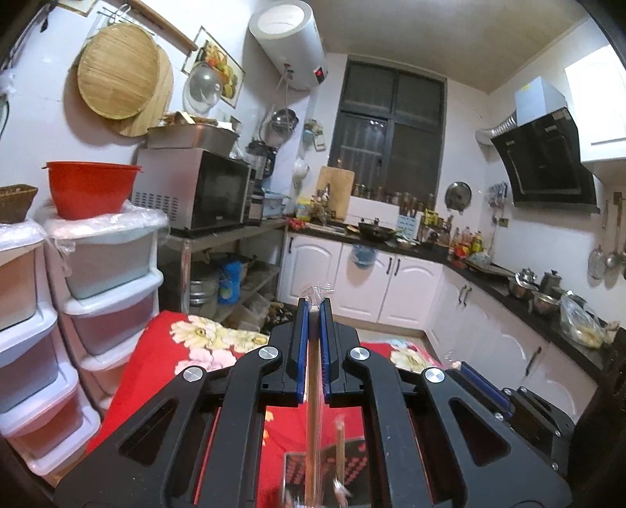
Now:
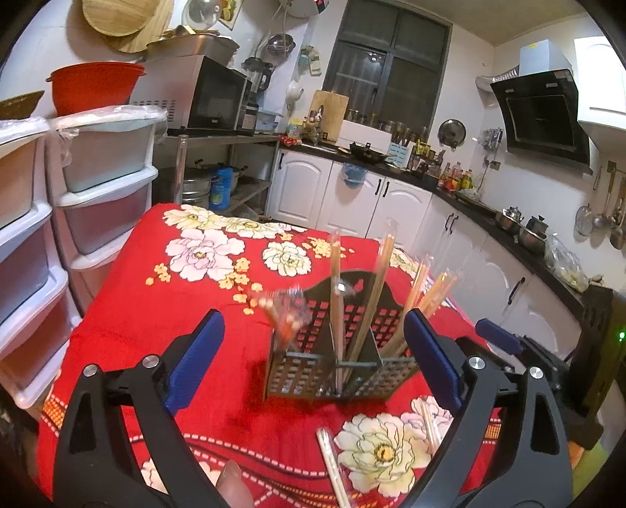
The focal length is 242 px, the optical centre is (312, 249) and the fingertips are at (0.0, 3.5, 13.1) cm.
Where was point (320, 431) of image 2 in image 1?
out of view
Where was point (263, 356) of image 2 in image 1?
[276, 484]
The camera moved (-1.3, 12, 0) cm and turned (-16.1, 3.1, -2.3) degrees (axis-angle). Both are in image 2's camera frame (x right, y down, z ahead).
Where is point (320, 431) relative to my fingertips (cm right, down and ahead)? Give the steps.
Match in image 1: out of view, so can't triangulate
Estimated depth ≈ 22.0 cm
Right of the camera ≈ 1.0 cm
Down from the camera ≈ 21.0 cm
From the fingertips = (right, down, depth) - fingertips = (1.0, 21.0, 22.0) - (0.0, 3.5, 13.1) = (1.0, 17.5, 8.9) cm
Between the fingers? no
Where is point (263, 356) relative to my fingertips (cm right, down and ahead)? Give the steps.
Match in image 1: (276, 484)
Lens distortion: too large to triangulate
Estimated depth ≈ 30.3 cm
Right of the camera ≈ -6.7 cm
Down from the camera ≈ 14.6 cm
From the fingertips = (right, down, depth) - fingertips = (-6.7, 14.6, 30.3) - (0.0, 3.5, 13.1) = (-6.7, 11.1, 17.2) cm
Between the fingers? no
